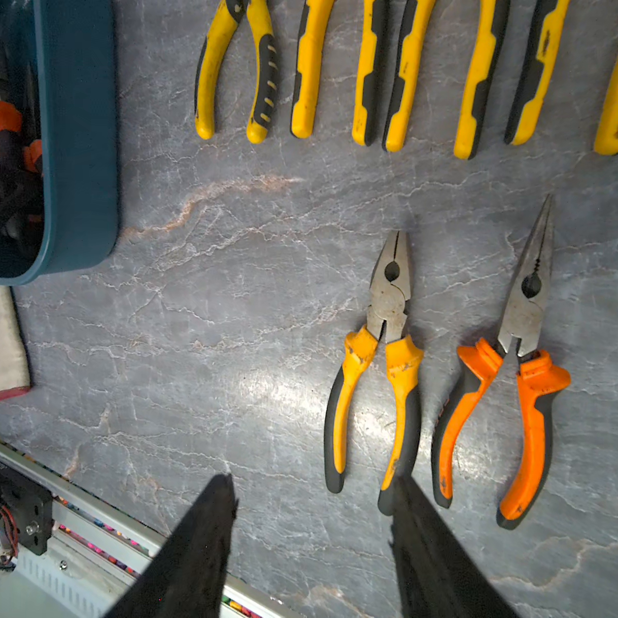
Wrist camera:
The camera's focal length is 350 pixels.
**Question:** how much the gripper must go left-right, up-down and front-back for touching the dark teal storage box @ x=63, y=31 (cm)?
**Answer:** left by 16.6; up by 13.5; forward by 21.8

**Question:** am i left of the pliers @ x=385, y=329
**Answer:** yes

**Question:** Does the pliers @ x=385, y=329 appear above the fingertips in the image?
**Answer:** yes

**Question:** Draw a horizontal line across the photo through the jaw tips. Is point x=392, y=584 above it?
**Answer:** no

